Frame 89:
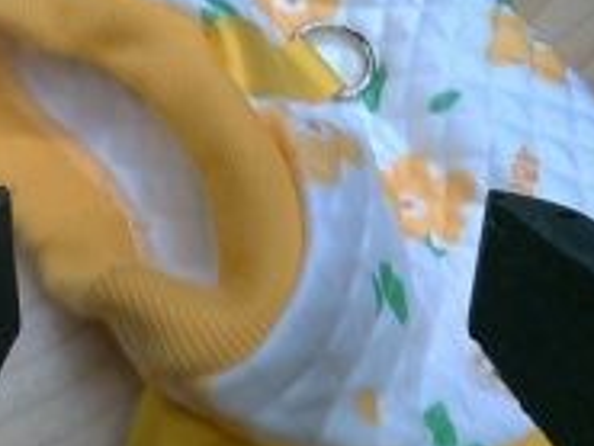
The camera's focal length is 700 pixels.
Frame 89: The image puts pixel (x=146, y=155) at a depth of fifteen centimetres.
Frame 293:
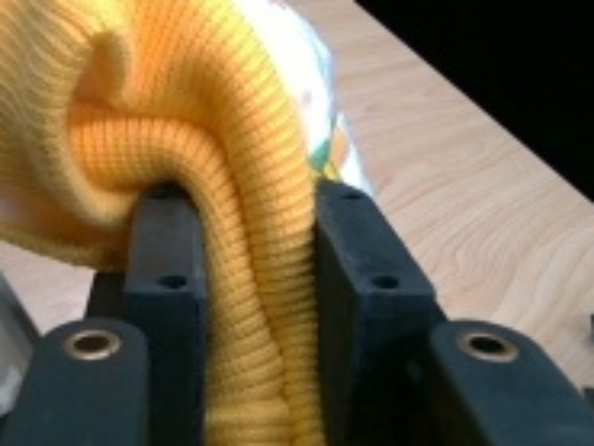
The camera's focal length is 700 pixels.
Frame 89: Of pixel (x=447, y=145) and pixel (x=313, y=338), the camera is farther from pixel (x=447, y=145).
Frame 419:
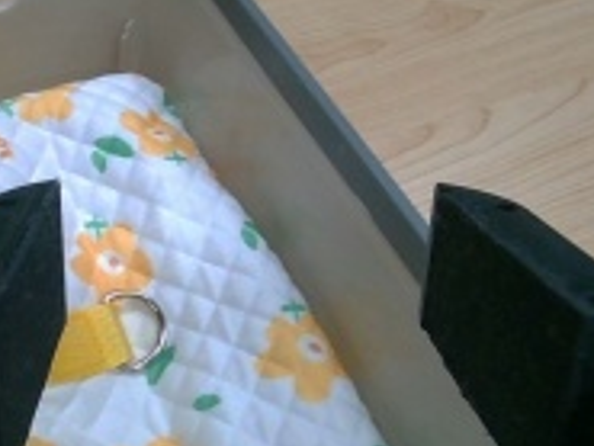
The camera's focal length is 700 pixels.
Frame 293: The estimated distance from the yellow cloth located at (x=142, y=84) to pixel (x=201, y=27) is one centimetre.
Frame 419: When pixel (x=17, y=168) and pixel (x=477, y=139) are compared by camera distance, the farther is pixel (x=477, y=139).
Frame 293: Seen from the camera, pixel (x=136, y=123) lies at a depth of nine centimetres.
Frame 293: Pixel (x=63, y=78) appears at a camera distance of eight centimetres.
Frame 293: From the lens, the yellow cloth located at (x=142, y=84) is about nine centimetres away.
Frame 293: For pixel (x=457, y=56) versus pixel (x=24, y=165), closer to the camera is pixel (x=24, y=165).
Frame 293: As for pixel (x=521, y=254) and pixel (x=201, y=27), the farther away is pixel (x=521, y=254).
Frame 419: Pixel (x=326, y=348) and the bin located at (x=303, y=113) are seven centimetres apart.
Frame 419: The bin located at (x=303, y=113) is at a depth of twenty centimetres.
